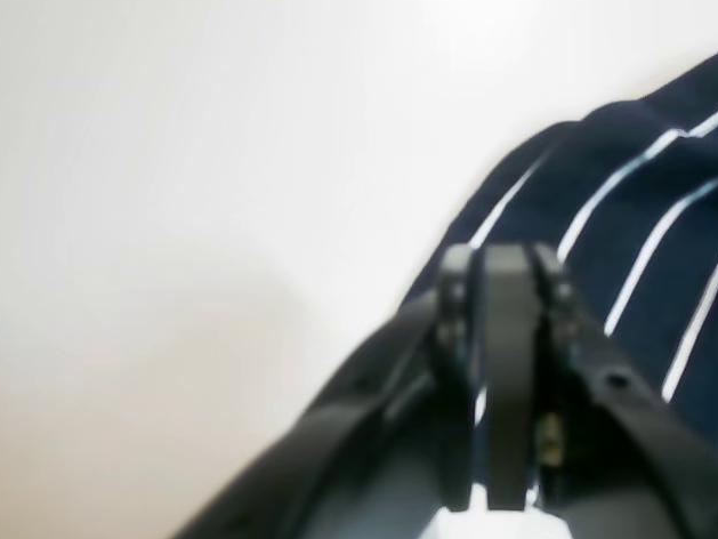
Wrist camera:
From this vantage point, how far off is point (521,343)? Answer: approx. 94 mm
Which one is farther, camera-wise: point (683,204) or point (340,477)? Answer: point (683,204)
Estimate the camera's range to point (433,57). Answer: approx. 212 mm
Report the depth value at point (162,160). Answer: approx. 202 mm
